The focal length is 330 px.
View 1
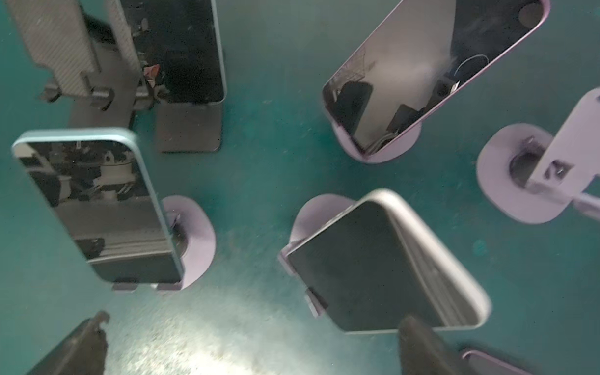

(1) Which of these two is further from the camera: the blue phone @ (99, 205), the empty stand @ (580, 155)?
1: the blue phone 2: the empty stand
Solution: 2: the empty stand
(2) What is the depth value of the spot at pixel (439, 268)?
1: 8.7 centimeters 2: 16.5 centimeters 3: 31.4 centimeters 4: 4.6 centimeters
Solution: 2: 16.5 centimeters
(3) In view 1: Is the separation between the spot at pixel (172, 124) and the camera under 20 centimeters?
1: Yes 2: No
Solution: 2: No
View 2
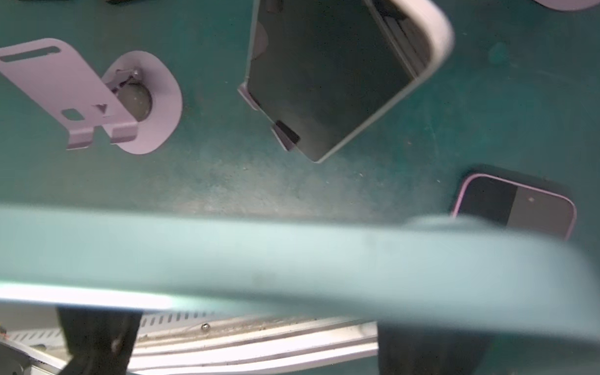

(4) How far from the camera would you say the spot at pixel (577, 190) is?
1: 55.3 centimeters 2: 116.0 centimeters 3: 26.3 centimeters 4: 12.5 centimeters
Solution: 3: 26.3 centimeters
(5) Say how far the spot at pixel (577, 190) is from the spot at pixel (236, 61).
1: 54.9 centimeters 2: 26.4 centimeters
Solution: 2: 26.4 centimeters
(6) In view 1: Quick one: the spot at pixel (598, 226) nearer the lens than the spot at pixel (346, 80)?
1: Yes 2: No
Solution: 2: No
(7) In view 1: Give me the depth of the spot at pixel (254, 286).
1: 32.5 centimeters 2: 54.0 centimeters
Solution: 1: 32.5 centimeters
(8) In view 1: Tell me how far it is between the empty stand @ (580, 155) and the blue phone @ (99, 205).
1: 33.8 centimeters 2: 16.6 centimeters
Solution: 1: 33.8 centimeters
